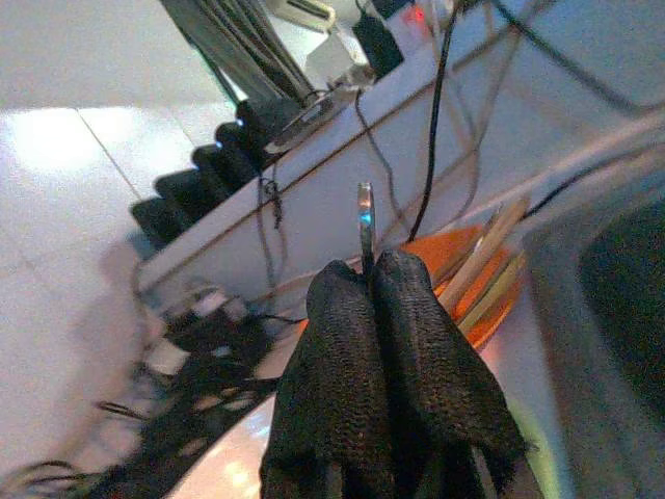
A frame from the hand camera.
Of the pair the thin metal utensil at pixel column 365, row 215 and pixel column 452, row 19, the one farther out is pixel column 452, row 19.
Between pixel column 234, row 214 and pixel column 551, row 359, the one lying at greater depth is pixel column 234, row 214.
Pixel column 399, row 45 sits 0.528 metres from the camera.
The distance between the camera and pixel column 138, row 318 comes out to 0.745 metres.
In this image, the depth of pixel column 558, row 262 is roughly 0.365 metres.
